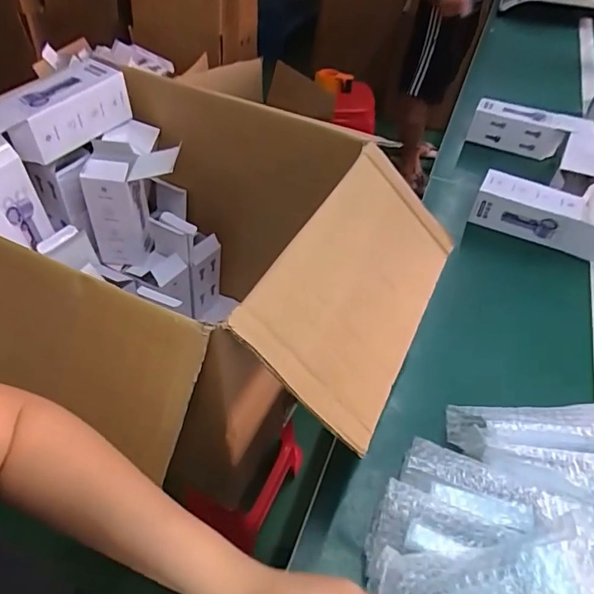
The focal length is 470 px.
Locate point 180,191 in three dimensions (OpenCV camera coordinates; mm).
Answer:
(-206, -185, 821)

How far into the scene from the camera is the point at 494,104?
109.0 cm

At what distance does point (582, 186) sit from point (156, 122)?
812mm

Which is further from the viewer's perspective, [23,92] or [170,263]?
[170,263]

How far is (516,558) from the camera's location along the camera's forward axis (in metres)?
0.384

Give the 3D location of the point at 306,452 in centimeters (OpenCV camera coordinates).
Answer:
(2.5, 43.6, 131.5)

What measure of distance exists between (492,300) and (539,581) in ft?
2.026

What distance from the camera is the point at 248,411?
1.701 ft

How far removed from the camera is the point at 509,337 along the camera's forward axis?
35.99 inches

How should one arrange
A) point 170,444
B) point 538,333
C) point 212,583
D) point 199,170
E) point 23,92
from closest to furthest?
point 212,583
point 170,444
point 23,92
point 199,170
point 538,333

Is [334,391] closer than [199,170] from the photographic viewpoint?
Yes

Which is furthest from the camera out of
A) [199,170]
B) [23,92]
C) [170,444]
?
[199,170]

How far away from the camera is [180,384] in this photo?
389 mm

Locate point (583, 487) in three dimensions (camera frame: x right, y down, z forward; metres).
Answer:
(0.284, 0.189, 0.475)

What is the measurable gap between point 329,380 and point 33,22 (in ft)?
7.914

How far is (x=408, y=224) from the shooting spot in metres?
0.578

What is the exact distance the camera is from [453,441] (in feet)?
1.855

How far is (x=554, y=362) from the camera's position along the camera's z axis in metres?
0.878

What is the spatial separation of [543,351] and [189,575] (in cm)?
80.9

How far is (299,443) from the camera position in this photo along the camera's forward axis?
1.320m

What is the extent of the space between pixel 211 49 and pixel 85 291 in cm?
193.9

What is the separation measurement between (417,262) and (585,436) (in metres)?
0.255
